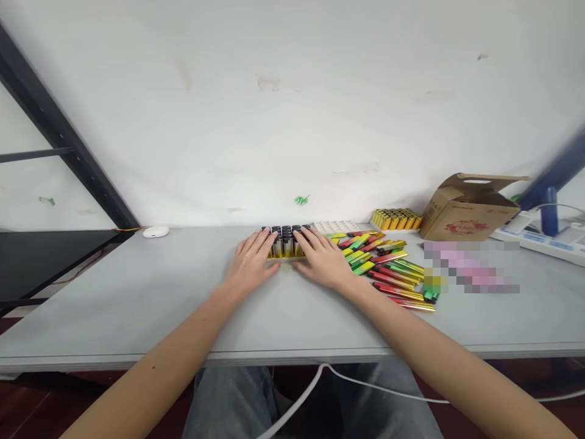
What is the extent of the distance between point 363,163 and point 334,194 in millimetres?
124

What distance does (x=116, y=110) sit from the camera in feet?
1.31

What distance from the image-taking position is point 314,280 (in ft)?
1.17

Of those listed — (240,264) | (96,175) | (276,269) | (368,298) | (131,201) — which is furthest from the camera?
(131,201)

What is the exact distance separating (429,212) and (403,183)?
0.396ft

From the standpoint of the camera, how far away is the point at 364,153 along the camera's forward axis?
18.45 inches

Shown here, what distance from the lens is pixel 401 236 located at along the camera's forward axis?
53.6 centimetres

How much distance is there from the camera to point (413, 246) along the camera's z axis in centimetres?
49.1

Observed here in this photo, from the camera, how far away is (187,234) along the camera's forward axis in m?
0.59

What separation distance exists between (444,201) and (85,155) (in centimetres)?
83.2

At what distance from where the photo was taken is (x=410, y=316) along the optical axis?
0.27 meters

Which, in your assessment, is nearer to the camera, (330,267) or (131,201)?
(330,267)

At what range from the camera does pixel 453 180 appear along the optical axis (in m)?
0.47

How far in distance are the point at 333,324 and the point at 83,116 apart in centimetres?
72.3

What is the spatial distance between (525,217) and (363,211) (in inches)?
14.96

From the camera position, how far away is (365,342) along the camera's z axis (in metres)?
0.28

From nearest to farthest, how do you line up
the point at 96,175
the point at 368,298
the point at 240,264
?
1. the point at 368,298
2. the point at 240,264
3. the point at 96,175

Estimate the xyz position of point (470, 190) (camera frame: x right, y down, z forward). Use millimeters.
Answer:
(435, -95, 490)

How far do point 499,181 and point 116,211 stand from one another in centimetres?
95.7

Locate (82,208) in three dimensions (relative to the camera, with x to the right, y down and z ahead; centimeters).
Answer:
(-61.6, -4.4, 54.9)

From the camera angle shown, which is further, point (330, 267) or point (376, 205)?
point (376, 205)

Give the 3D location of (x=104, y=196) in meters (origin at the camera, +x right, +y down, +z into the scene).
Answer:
(-0.488, -0.078, 0.489)
